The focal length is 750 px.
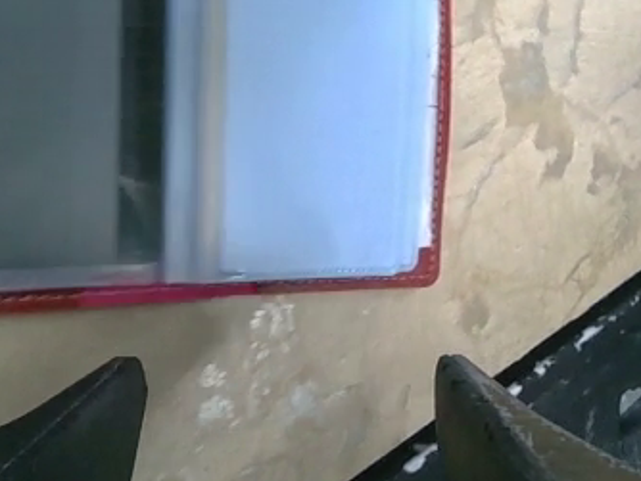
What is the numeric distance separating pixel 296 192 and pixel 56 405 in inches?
2.98

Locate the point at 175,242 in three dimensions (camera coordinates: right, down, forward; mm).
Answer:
(-29, 0, 152)

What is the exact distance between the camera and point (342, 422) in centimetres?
19.8

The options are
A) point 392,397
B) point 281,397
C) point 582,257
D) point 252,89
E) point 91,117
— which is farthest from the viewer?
point 582,257

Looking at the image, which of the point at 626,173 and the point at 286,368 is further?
the point at 626,173

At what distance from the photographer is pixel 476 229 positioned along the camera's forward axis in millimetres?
226

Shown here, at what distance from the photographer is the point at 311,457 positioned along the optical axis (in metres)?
0.19

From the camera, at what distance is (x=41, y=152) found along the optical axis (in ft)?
0.44

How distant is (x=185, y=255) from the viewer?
0.15 metres

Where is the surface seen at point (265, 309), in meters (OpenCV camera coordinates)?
(-0.013, 0.017, 0.180)

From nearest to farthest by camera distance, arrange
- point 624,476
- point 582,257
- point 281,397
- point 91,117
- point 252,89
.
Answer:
point 624,476, point 91,117, point 252,89, point 281,397, point 582,257

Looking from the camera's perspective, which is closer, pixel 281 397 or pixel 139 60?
pixel 139 60

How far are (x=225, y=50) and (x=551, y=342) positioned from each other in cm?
15.9

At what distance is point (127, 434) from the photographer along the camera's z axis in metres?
0.13

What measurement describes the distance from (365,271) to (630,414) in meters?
0.16

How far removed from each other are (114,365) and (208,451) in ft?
0.15

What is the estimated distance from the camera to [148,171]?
5.80 inches

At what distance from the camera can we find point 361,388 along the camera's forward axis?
0.659 feet

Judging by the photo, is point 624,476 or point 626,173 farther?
point 626,173

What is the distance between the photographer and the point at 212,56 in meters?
0.15

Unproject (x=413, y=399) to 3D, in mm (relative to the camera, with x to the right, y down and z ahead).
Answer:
(27, 46, 214)

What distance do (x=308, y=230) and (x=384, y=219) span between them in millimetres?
24

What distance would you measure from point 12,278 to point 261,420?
0.240ft
